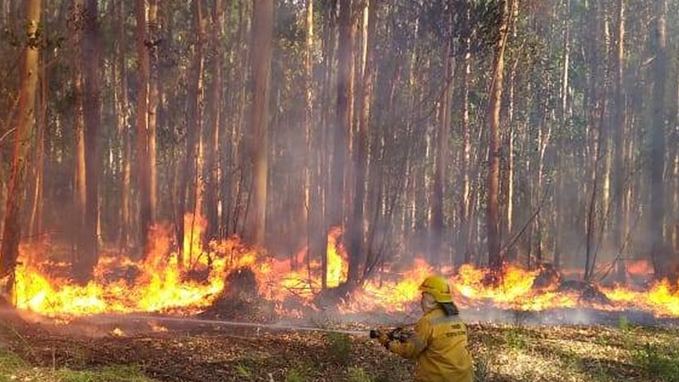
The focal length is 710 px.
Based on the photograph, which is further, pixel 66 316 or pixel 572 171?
pixel 572 171

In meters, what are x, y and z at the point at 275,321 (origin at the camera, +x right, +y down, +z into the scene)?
(-1.10, 2.22, 11.94)

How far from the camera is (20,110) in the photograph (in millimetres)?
10015

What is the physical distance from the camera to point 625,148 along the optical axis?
32.7 meters

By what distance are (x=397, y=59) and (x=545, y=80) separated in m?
20.2

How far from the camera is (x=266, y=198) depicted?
13.2 m

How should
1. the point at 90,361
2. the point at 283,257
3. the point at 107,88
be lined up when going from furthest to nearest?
the point at 107,88 > the point at 283,257 > the point at 90,361

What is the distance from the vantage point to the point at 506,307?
1670 cm

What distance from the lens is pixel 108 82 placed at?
28.4m

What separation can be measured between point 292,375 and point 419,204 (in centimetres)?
3098

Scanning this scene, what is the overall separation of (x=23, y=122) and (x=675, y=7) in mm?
31789

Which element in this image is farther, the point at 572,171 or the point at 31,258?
the point at 572,171

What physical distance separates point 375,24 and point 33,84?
32.2 ft

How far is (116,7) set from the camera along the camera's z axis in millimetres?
21147

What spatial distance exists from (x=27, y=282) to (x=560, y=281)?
13.3 meters

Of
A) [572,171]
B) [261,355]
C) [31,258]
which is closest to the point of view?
[261,355]

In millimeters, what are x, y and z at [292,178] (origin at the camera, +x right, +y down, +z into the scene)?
(-2261, -556, 32977)

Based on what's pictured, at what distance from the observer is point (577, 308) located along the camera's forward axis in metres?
16.9

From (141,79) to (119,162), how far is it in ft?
61.3

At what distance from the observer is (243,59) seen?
96.4 ft

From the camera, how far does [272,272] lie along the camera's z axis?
14.8 meters

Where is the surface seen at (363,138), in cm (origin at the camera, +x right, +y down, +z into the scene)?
(47, -112, 1557)

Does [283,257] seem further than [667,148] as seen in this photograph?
No
